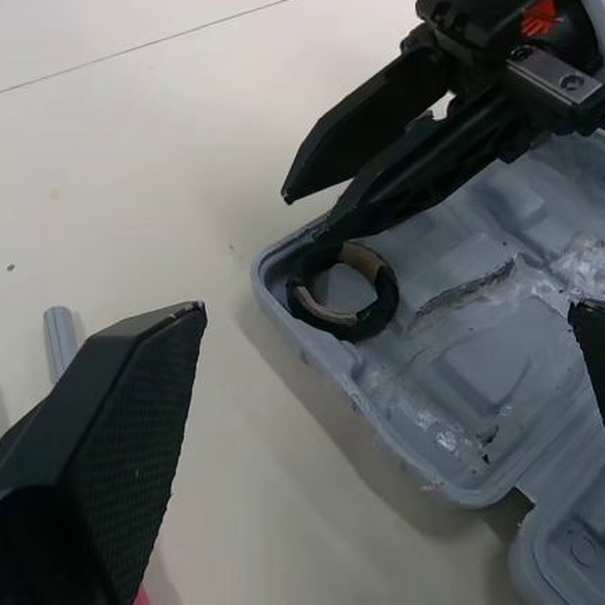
Input: For my lab report, what is the width of the black tape roll? Answer in millimeters.
Output: Looks like 43 mm.
